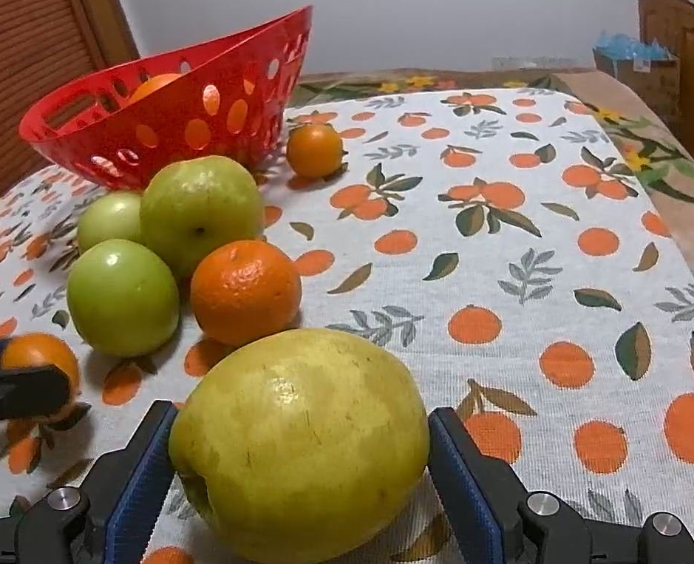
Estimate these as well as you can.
Question: Tell me the distance from the viewpoint to pixel (233, 497). (Unit: centimetres)
Answer: about 8.4 centimeters

Question: Distance of pixel (525, 450) from the lens? (Unit: centimetres)
Answer: about 12.8 centimeters

Question: Of pixel (331, 264) and pixel (261, 544), which sits deeper in the scene?
Answer: pixel (331, 264)

